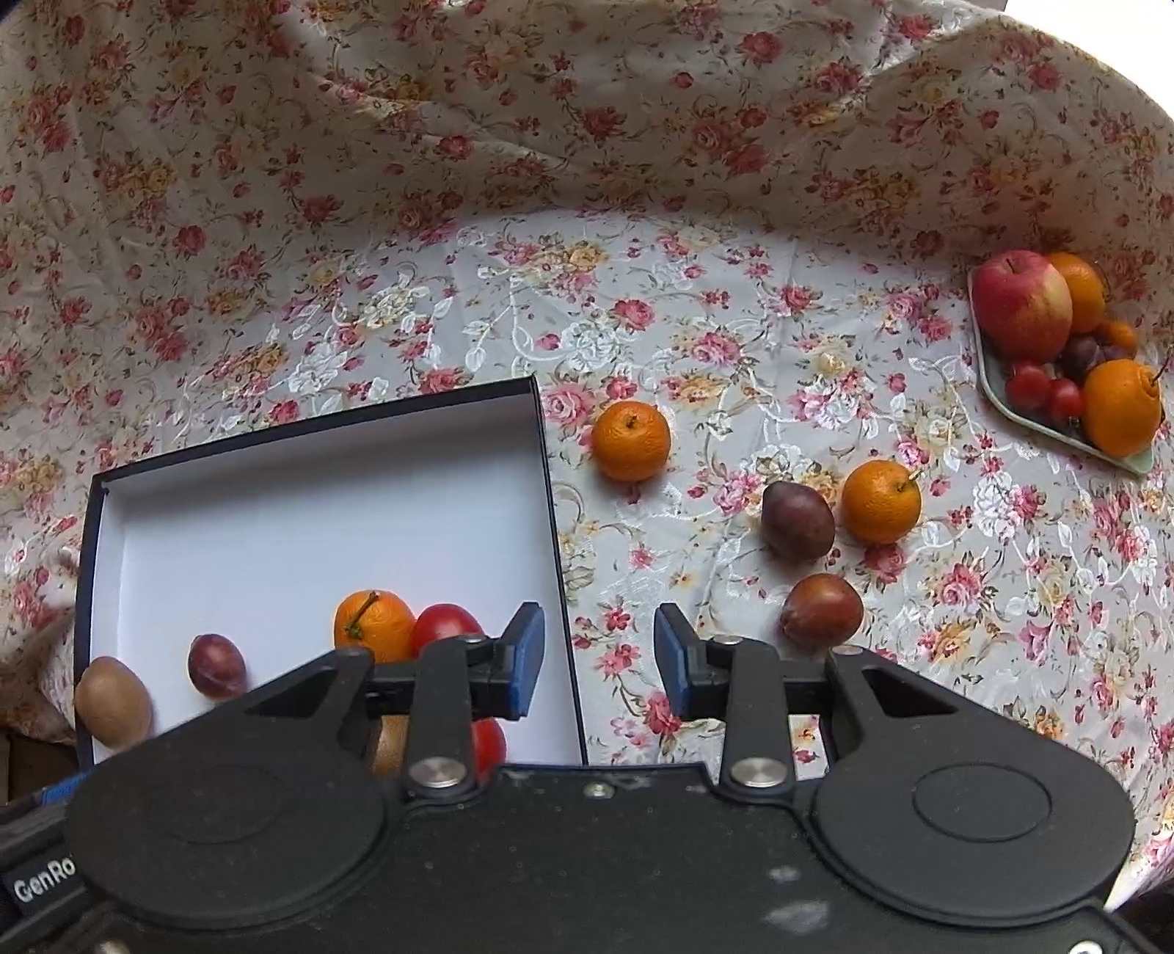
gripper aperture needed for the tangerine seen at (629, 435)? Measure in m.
0.039 m.

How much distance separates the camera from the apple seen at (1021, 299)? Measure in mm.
257 mm.

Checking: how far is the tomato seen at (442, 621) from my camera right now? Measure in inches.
9.2 in.

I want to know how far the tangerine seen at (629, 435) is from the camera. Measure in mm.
265 mm.

